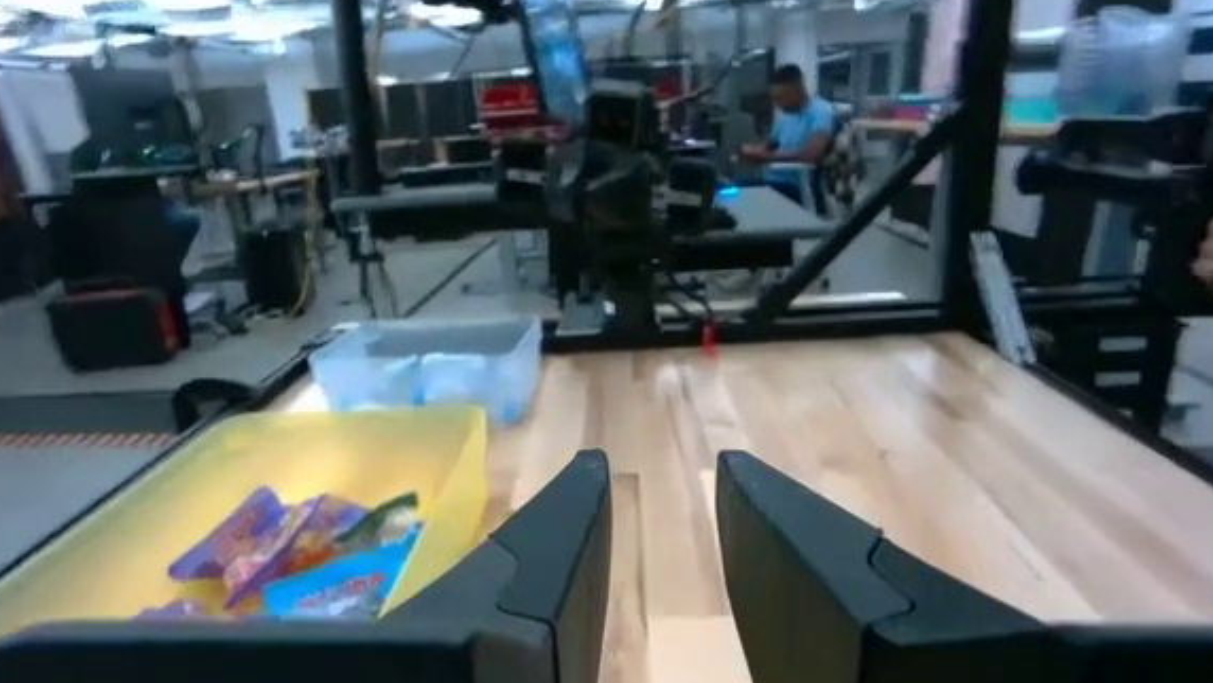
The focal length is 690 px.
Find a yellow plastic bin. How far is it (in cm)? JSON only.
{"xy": [367, 457], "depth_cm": 47.6}
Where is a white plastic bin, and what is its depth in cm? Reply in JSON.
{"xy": [395, 363], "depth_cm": 58.6}
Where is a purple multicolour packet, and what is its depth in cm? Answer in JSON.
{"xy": [236, 539], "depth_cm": 40.7}
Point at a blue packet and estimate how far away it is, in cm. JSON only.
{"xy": [338, 592], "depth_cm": 34.7}
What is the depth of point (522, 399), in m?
0.604
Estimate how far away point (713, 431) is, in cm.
55.2
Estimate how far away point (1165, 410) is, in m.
0.761
